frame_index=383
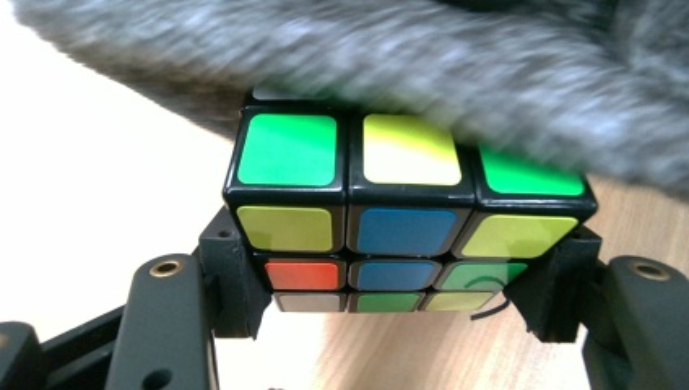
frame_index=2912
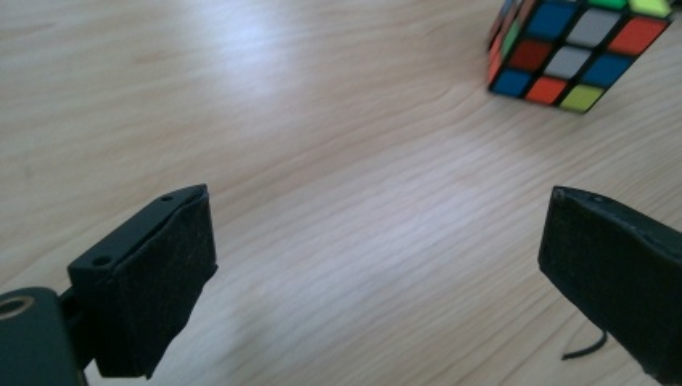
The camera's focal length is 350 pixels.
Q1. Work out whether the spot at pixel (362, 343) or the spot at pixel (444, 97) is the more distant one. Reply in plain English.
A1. The spot at pixel (444, 97) is farther.

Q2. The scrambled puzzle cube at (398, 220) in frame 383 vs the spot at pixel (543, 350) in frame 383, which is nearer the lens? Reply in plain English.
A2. It's the scrambled puzzle cube at (398, 220) in frame 383.

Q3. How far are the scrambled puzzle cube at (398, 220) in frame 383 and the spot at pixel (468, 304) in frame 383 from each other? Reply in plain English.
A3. Roughly 52mm.

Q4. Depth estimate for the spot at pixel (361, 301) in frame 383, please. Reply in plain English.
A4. Approximately 96mm.

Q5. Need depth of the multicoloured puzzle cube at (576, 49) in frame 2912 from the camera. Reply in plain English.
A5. 167mm, roughly.

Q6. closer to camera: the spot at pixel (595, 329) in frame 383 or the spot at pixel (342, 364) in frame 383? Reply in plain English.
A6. Should be the spot at pixel (595, 329) in frame 383.

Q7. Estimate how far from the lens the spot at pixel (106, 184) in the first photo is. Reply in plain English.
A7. About 184mm.

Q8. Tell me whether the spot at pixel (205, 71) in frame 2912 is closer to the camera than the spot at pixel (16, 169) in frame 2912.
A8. No.

